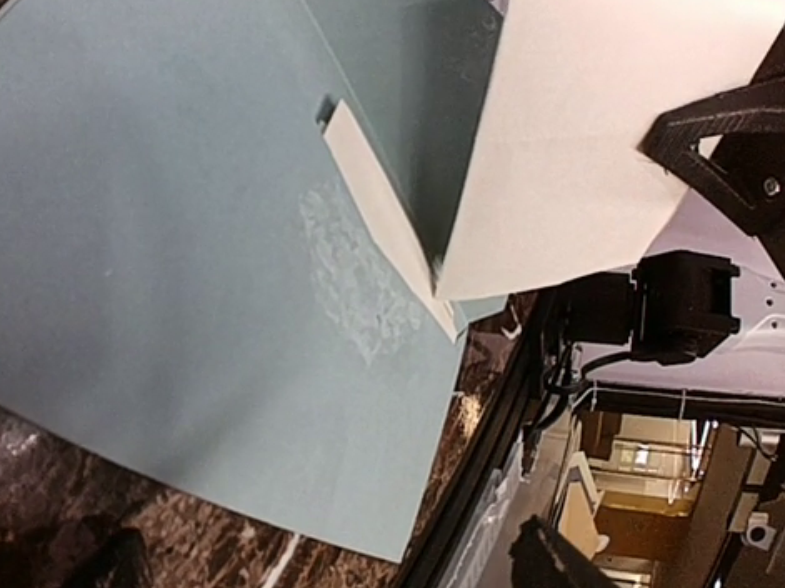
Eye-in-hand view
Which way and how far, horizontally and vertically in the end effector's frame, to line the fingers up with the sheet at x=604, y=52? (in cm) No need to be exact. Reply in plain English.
To center the sheet at x=604, y=52 on the tool axis, the gripper moves 6 cm right and 8 cm up.
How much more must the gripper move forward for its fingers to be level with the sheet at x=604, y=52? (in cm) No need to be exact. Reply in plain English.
The fingertips would come level with the sheet at x=604, y=52 after a forward move of 7 cm.
